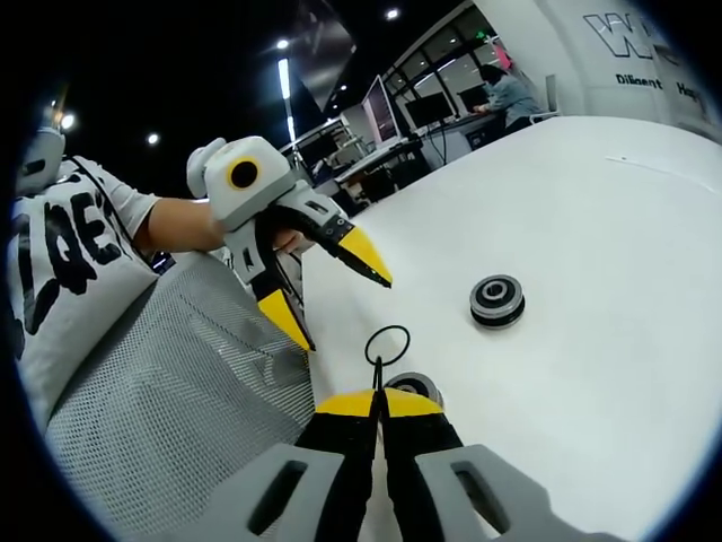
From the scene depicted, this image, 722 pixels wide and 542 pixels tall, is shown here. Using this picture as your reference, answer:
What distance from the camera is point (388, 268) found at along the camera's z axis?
1.014ft

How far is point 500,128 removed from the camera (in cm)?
151.5

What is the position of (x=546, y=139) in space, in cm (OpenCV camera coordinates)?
(46.8, -37.0, 43.0)

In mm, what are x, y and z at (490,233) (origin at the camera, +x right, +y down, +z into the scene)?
(139, -52, 254)

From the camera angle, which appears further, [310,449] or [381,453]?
[381,453]

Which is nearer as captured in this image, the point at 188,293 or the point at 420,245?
the point at 188,293

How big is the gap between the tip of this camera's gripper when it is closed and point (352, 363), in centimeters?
8.4

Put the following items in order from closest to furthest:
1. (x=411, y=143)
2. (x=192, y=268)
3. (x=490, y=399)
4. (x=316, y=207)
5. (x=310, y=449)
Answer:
(x=310, y=449) < (x=490, y=399) < (x=316, y=207) < (x=192, y=268) < (x=411, y=143)

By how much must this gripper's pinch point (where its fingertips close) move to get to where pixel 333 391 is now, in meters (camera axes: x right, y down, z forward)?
(-0.037, 0.036, 0.061)

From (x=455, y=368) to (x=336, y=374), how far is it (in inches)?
4.20

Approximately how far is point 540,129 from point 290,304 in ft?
2.952

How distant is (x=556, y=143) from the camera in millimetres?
377

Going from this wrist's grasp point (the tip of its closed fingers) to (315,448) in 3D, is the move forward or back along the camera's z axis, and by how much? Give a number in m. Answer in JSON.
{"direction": "back", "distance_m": 0.069}

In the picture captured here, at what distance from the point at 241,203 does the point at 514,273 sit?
0.241 meters

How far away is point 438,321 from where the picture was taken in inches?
7.66

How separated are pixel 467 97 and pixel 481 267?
3333 mm

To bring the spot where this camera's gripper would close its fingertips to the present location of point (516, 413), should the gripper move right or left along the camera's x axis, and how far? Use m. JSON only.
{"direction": "right", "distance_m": 0.077}

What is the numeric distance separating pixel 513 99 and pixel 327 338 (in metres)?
2.148

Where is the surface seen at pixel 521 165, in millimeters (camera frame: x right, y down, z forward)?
(299, -223, 370)

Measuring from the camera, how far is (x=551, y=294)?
0.147 metres

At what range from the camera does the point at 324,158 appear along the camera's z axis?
3056 mm

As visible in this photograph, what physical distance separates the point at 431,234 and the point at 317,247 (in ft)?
1.055

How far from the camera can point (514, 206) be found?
272 mm

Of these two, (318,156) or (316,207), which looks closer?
(316,207)

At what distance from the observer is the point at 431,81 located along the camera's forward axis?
2.852 metres

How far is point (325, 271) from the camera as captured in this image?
41.4 centimetres

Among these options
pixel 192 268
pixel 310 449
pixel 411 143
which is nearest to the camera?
pixel 310 449
